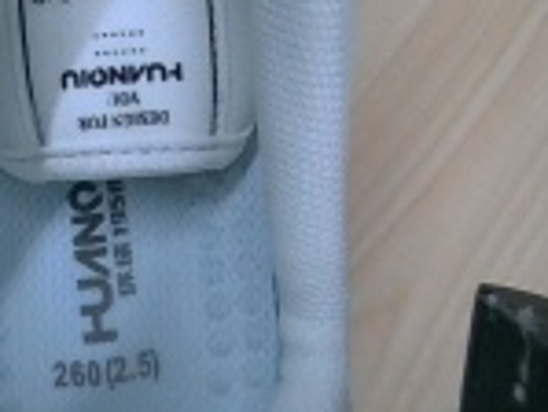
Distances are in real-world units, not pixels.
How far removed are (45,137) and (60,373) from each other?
45mm

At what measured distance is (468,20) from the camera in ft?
0.752

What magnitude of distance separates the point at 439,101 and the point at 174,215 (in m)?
0.092

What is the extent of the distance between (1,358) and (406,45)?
13.6 cm

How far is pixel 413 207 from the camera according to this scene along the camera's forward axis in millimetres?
214

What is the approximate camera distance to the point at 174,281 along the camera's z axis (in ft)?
0.516

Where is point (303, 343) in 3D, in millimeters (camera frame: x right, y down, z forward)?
(4, 22, 126)

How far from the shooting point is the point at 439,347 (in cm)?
20.7

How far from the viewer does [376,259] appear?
0.686ft

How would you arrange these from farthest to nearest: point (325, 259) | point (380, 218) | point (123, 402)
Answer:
point (380, 218) > point (123, 402) > point (325, 259)

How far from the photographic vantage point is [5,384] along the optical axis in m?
0.145

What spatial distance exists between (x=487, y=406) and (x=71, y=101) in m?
0.087

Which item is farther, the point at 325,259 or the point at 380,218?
the point at 380,218

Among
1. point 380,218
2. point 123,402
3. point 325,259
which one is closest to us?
point 325,259

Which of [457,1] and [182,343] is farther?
[457,1]

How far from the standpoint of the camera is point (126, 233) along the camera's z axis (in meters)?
0.158

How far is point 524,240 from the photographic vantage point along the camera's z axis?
0.217 m

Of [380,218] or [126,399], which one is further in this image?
[380,218]

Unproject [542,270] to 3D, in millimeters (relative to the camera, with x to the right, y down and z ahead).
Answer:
(66, 17, 216)

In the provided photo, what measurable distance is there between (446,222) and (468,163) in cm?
1.7

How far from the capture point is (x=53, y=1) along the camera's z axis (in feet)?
0.467

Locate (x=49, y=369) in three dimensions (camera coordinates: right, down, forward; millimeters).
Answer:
(-43, 32, 148)

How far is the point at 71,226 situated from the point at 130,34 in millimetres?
39
